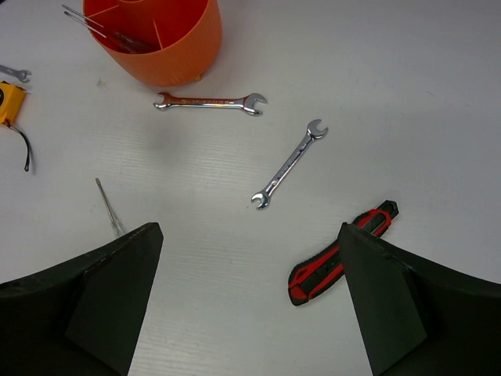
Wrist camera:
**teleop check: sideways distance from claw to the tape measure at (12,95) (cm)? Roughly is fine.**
Probably 33 centimeters left.

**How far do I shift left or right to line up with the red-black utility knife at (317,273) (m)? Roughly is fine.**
About 0.08 meters right.

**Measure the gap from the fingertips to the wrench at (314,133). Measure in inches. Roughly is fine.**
I'd put it at 10 inches.

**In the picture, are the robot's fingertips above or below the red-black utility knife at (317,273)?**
The robot's fingertips appear above the red-black utility knife at (317,273) in the picture.

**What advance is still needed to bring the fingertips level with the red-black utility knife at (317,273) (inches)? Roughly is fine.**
Around 3 inches to go.

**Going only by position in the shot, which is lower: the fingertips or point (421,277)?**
Point (421,277) is lower in the shot.

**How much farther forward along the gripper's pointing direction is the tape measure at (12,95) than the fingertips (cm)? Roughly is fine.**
Looks like 29 centimeters.

